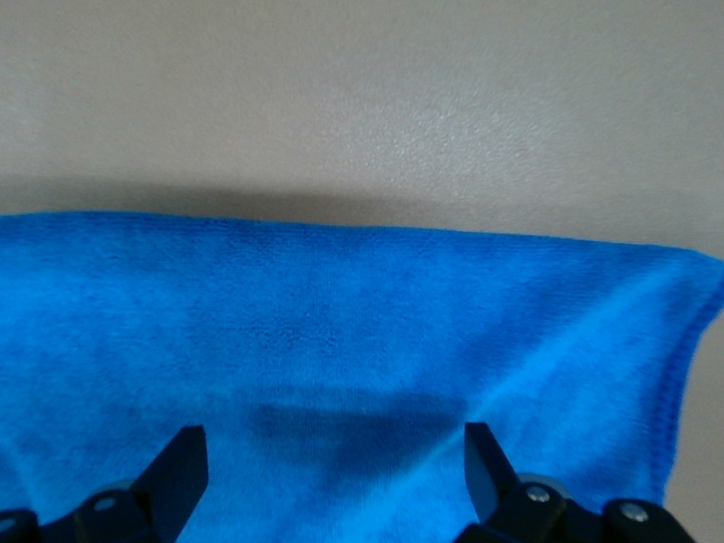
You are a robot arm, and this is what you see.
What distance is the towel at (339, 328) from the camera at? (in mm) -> 157
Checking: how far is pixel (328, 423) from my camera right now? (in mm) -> 164
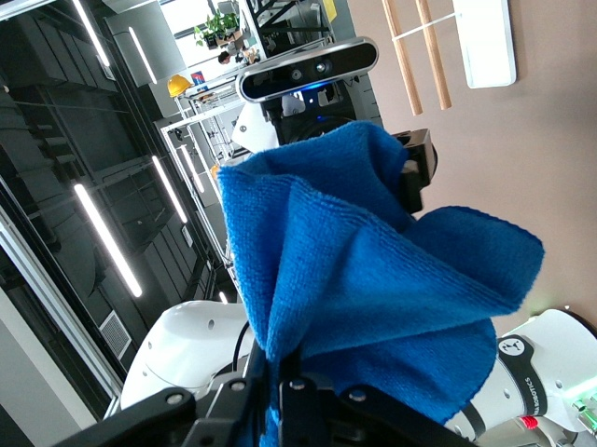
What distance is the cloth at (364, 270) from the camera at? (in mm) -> 139
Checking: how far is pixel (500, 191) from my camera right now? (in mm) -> 663
